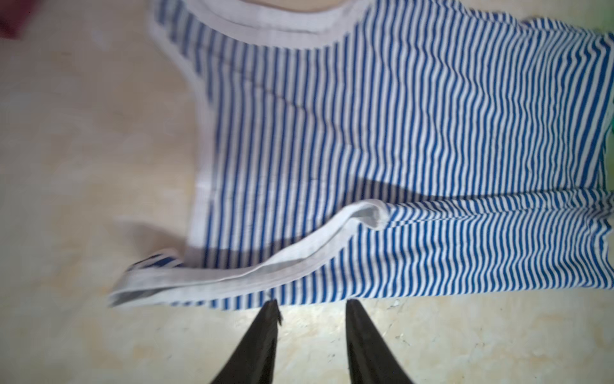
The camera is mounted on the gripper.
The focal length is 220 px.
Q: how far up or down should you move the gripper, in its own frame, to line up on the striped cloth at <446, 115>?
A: up 5.0 centimeters
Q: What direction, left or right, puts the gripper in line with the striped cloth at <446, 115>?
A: right
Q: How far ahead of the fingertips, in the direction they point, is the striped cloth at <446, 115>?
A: 18.2 centimeters
